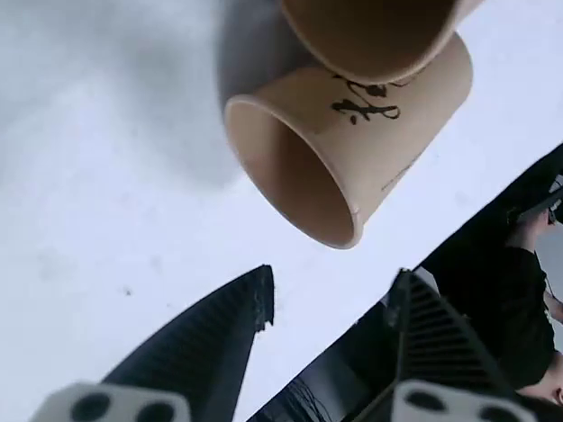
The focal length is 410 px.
Question: Let me know the depth of the surface at <450, 363>. (Unit: centimetres) No need to be exact. Number only.
Answer: 9

Question: Let me know the depth of the surface at <532, 17>. (Unit: centimetres) No need to be exact. Number only.
Answer: 31

Question: Let me know the depth of the surface at <415, 368>. (Unit: centimetres) No need to be exact. Number only.
Answer: 8

Question: Let me know the depth of the surface at <38, 273>. (Unit: centimetres) No need to be exact. Number only.
Answer: 16

Question: Let me know the depth of the surface at <302, 60>. (Unit: centimetres) No need to be exact. Number only.
Answer: 19

Question: Let me know the depth of the surface at <182, 31>. (Unit: centimetres) No need to be exact. Number only.
Answer: 14

Question: How far is the surface at <222, 318> from where the picture was taken, in centimetres? No need to be exact. Number only.
Answer: 11

